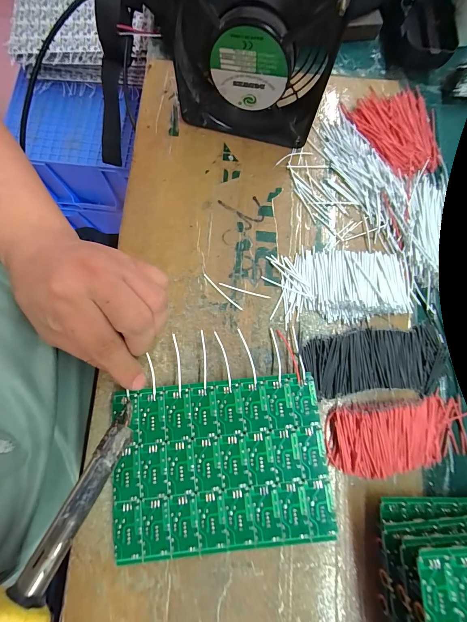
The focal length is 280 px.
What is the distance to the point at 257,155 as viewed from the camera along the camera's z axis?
275 mm

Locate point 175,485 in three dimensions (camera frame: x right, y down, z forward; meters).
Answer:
(-0.042, 0.126, 0.205)

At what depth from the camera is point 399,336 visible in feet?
0.767

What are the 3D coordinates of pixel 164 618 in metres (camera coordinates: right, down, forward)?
(-0.048, 0.216, 0.200)

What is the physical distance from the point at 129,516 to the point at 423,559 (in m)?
0.187

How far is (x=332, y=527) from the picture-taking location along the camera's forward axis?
200mm

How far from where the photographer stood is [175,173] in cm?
26.7

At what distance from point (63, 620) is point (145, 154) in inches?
14.71

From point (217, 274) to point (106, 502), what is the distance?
19.8 centimetres

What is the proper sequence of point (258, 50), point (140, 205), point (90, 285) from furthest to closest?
point (140, 205) → point (258, 50) → point (90, 285)

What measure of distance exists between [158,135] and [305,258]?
18.4 centimetres

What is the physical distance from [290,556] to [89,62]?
849mm

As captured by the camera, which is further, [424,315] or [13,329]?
[424,315]

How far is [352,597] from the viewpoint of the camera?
20.7 cm

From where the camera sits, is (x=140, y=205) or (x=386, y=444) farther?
(x=140, y=205)

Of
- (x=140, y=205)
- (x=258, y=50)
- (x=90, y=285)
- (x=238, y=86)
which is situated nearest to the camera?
(x=90, y=285)

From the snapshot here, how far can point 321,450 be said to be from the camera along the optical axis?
0.695ft

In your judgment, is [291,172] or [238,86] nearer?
[238,86]

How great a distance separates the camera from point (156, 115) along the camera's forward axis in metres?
0.277

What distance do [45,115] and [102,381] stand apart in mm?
715

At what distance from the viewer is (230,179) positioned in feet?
0.884

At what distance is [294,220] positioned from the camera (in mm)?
262

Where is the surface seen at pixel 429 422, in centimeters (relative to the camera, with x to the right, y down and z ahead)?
(15.3, 8.7, 22.2)
